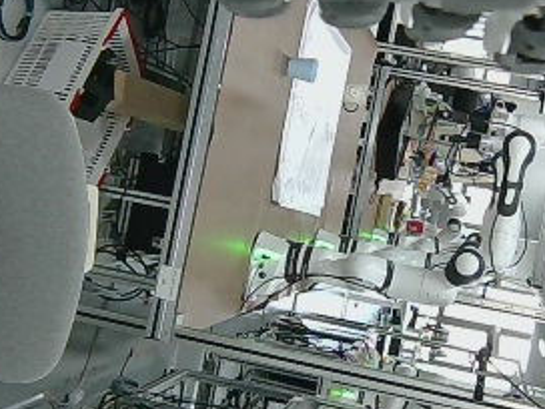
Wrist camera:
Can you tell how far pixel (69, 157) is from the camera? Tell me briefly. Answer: Estimated at 118.3 centimeters.
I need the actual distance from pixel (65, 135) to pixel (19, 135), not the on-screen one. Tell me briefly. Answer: Around 5.7 centimeters.
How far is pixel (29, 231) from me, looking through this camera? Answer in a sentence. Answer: It's roughly 119.6 centimeters from the lens.
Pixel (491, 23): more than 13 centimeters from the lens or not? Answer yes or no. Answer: yes
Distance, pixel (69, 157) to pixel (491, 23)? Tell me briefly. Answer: Approximately 104.0 centimeters.
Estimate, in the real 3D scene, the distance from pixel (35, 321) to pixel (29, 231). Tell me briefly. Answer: Roughly 11.8 centimeters in a straight line.
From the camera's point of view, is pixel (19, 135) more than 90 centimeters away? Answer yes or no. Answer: yes
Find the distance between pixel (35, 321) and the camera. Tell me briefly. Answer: 121.6 centimeters, roughly.
